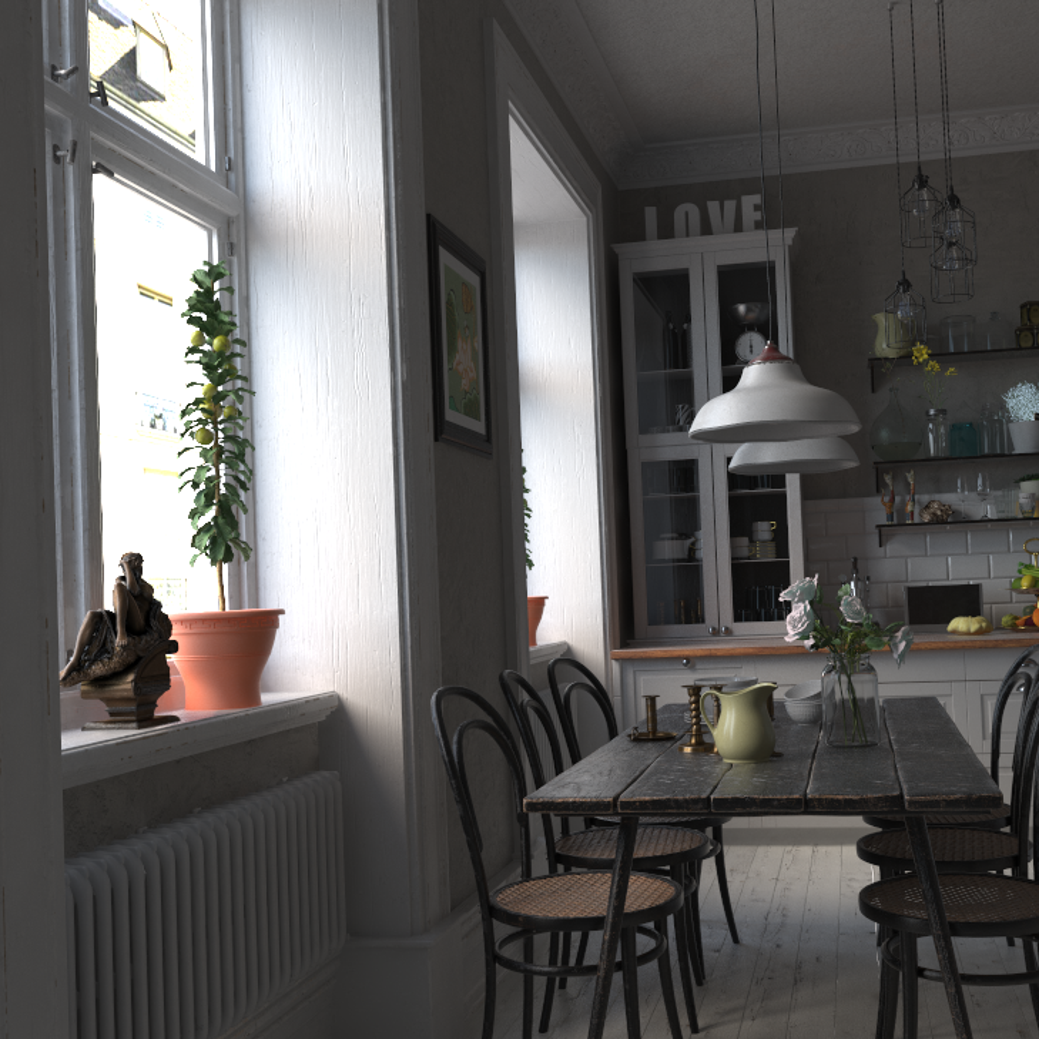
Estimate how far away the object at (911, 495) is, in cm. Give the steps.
Edge pixels: (910, 469), (910, 523)
True size ≈ 25.9 cm
Size in the image = 523 - 469 = 54 px
Focal length ≈ 1260 px
Distance = focal length × true size / size in the image = 1260 × 25.9 / 54 = 604.3 cm
